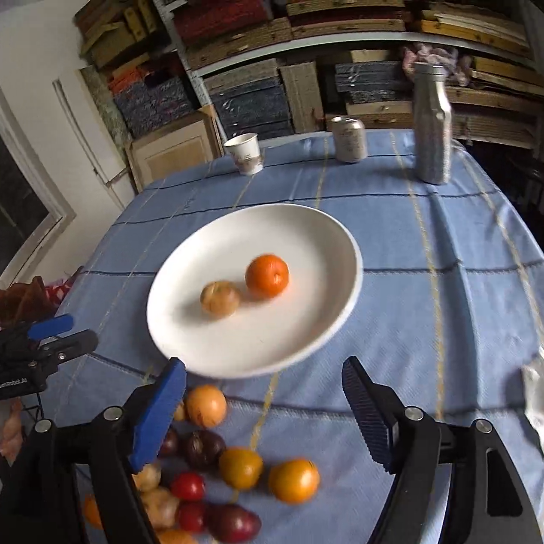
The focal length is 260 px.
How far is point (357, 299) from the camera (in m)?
0.270
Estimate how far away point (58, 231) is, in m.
1.091
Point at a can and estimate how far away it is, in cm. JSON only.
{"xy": [349, 138], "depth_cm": 41.9}
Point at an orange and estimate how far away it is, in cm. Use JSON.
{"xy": [267, 276], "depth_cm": 27.7}
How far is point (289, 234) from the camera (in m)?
0.352
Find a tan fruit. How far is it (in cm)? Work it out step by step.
Position in the image: (219, 298)
Opposite edges: (201, 304), (239, 293)
Size in the image = √((239 − 201)² + (304 − 293)²) = 40 px
Actual size ≈ 4.4 cm
Depth = focal length × actual size ÷ size in the image = 260 × 4.4 ÷ 40 = 28.6 cm
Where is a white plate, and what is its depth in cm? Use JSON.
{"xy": [306, 343], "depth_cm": 23.1}
